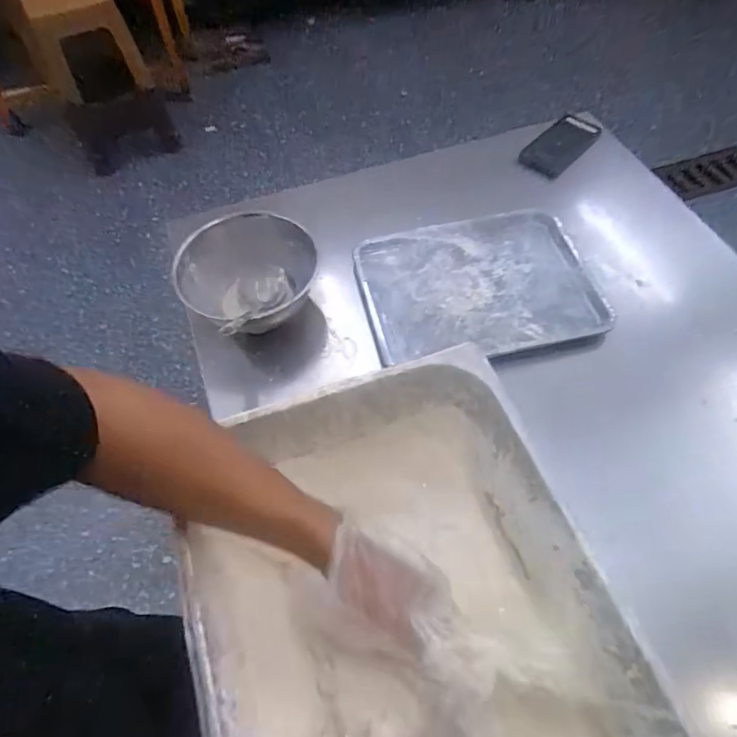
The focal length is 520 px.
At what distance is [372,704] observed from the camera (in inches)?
16.22

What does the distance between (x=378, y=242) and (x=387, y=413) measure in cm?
31.6

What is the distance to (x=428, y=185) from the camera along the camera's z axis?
97.8 centimetres

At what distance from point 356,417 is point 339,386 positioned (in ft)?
0.223

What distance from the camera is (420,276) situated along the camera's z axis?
0.734m

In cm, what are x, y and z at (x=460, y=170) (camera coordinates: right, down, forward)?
(17.6, -38.0, 99.1)

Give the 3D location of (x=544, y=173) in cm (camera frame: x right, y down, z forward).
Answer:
(31.9, -35.3, 93.8)

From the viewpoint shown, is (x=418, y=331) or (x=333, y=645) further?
(x=418, y=331)

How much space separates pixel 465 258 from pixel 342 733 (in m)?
0.591

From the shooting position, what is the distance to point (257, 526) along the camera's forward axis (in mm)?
405

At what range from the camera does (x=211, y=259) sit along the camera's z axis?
72.0 centimetres

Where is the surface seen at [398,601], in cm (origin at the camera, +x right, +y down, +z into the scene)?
(2.3, 18.0, 40.0)

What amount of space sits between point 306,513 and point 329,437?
0.167m

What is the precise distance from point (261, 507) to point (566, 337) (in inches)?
18.44

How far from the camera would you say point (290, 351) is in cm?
69.2

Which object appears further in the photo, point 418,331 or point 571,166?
point 571,166

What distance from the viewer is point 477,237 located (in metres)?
0.775

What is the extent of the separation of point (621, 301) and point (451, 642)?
0.547 m

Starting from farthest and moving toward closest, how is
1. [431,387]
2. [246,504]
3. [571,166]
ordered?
[571,166], [431,387], [246,504]

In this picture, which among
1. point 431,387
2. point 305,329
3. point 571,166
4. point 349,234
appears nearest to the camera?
point 431,387

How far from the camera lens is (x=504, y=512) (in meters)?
0.553

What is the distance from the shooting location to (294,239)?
734 millimetres

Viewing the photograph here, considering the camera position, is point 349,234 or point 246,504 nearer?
point 246,504
